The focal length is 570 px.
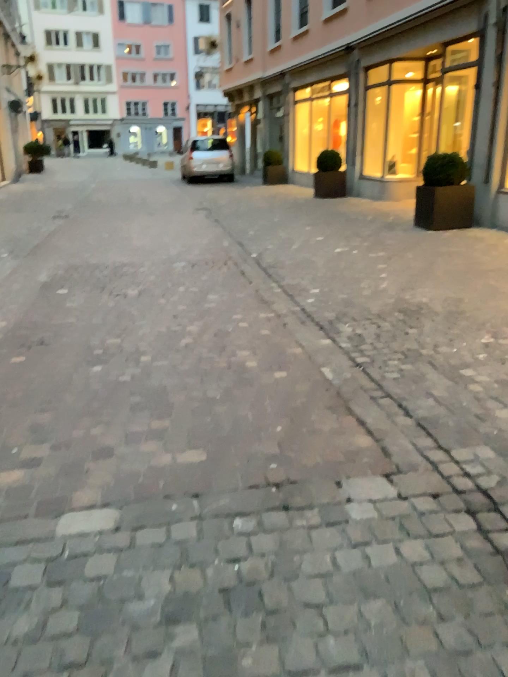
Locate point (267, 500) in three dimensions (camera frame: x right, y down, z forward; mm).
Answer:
(53, 626, 2102)

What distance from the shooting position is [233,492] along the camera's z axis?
7.06ft

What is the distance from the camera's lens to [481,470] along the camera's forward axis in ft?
7.47

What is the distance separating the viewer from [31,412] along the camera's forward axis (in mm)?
2836

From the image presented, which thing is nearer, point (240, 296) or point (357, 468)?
point (357, 468)

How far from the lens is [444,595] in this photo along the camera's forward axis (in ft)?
5.49

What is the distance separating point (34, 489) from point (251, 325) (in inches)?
87.7

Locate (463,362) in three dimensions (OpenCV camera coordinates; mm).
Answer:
(1253, 186, 3383)

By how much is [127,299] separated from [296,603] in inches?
143

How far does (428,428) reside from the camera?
2.64 metres

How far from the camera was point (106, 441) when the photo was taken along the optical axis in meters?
2.54

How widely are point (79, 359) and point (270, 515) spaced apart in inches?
76.3

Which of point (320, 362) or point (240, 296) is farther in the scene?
point (240, 296)

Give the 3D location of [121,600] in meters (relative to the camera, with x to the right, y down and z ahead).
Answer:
(-0.38, 0.78, 1.65)

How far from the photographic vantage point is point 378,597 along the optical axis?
1.66 metres

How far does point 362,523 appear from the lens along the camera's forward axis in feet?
6.49

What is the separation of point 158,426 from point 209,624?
1.21 m

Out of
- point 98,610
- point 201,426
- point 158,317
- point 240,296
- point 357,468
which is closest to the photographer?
point 98,610

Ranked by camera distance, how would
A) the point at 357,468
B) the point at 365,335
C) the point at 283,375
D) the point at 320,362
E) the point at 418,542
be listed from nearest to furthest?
the point at 418,542 < the point at 357,468 < the point at 283,375 < the point at 320,362 < the point at 365,335

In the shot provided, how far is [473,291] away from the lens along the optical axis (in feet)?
16.0

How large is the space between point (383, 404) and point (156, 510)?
1.35 metres

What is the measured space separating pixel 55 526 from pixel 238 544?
0.65m
